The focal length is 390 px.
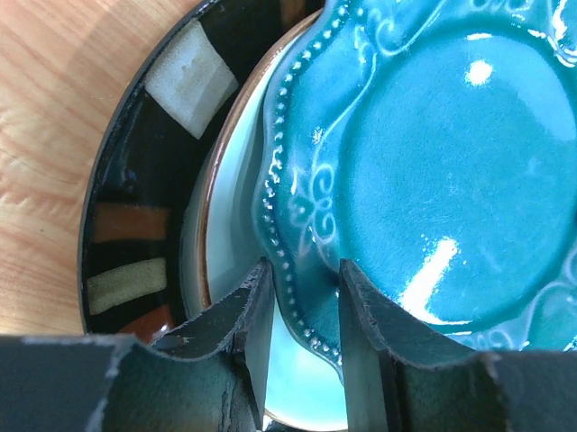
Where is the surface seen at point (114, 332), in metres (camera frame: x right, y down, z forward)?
(-0.052, 0.035, 0.120)

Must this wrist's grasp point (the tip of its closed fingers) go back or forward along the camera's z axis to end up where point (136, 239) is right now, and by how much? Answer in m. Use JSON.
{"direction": "back", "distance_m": 0.029}

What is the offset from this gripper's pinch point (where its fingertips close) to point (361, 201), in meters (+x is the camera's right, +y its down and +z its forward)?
(0.021, -0.025, 0.001)

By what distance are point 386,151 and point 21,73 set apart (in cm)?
12.1

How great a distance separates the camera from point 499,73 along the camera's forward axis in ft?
0.53

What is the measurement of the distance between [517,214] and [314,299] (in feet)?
0.36

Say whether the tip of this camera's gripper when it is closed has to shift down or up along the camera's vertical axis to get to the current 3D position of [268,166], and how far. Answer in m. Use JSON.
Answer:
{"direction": "up", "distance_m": 0.035}

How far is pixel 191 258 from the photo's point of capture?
0.437 feet

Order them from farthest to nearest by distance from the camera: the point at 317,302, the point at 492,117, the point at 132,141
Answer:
1. the point at 492,117
2. the point at 317,302
3. the point at 132,141

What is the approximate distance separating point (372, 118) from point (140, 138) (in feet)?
0.27

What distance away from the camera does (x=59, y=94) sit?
0.396ft

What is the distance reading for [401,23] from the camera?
0.448 feet

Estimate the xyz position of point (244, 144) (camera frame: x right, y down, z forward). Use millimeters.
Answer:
(-14, -23, 126)

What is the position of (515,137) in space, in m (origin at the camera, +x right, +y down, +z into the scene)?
(0.103, -0.036, 0.171)

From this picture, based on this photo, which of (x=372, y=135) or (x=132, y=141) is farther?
(x=372, y=135)

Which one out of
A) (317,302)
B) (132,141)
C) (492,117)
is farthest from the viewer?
(492,117)

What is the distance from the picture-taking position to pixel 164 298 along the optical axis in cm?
13.4

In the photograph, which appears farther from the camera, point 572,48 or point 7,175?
point 572,48

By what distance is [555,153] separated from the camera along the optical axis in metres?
0.18

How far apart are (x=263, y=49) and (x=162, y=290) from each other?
0.289 ft

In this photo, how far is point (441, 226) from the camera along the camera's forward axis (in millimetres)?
165

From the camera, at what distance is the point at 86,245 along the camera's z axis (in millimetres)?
108

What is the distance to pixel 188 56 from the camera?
4.55 inches

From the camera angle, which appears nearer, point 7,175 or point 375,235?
point 7,175

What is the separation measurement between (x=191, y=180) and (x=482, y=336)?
152 millimetres

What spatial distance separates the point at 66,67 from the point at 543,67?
0.19 m

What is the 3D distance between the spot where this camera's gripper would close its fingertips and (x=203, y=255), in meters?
0.04
